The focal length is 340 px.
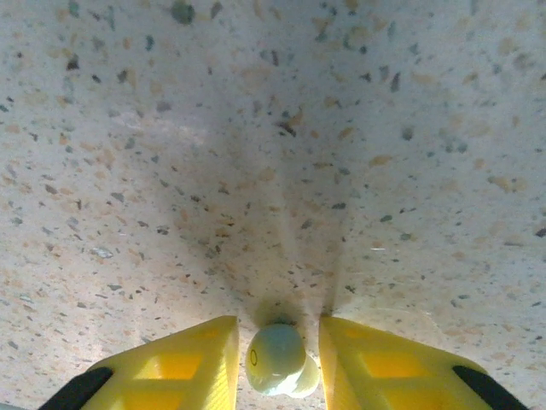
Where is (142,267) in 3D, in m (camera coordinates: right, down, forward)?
(-0.035, 0.016, 0.087)

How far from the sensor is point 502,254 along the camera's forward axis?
69 mm

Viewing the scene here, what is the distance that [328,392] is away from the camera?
8.3 cm

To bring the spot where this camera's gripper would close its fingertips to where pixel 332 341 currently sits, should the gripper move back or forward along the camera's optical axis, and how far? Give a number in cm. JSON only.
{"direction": "back", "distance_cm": 1.7}

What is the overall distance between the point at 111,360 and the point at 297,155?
55 millimetres

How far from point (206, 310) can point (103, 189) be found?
0.142 ft

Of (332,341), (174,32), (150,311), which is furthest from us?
(150,311)

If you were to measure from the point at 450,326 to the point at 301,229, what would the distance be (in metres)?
0.048

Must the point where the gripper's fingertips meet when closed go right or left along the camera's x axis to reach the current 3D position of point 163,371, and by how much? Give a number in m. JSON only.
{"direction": "left", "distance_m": 0.025}

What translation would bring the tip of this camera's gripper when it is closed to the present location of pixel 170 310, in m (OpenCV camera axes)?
(-0.032, -0.005, 0.004)

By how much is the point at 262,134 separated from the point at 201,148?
12 mm

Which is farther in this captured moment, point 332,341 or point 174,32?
point 332,341

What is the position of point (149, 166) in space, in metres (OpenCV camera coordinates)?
(-0.026, -0.009, 0.069)

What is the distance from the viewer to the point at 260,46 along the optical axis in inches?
2.06

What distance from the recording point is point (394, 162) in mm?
60

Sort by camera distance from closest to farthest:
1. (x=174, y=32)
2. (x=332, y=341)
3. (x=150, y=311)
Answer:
(x=174, y=32) < (x=332, y=341) < (x=150, y=311)

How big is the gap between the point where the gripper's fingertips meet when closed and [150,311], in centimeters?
3.9

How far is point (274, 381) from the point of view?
8.5 centimetres

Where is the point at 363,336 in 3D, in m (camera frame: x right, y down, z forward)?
(0.020, 0.029, 0.075)

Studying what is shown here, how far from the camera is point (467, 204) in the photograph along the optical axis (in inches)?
2.49

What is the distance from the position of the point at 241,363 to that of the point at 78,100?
90mm

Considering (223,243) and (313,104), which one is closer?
(313,104)

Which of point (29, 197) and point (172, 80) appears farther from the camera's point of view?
point (29, 197)

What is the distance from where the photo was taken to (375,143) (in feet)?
0.193

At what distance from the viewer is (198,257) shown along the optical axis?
0.082 m

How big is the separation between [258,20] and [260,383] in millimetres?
82

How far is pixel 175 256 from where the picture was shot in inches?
3.27
